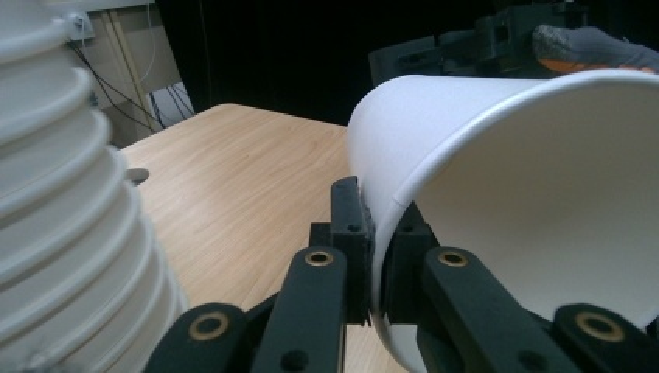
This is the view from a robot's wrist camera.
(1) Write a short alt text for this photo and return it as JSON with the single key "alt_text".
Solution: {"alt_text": "A black gripper pinches the rim of a white cup above a wooden table, with a ridged white stack at the left."}
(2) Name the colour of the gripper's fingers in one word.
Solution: Black
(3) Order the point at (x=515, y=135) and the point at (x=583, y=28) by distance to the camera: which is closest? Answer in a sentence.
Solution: The point at (x=515, y=135) is the nearer one.
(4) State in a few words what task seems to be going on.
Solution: Handling a paper cup by its rim
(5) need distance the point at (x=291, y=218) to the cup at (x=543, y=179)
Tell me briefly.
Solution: Approximately 24.2 centimetres.
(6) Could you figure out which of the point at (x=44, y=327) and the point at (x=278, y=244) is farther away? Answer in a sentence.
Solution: The point at (x=278, y=244) sits farther back.
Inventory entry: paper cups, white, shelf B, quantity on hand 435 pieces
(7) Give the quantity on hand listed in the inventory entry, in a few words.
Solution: 435 pieces
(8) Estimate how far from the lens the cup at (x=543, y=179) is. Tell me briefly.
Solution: Looks like 14.2 centimetres.
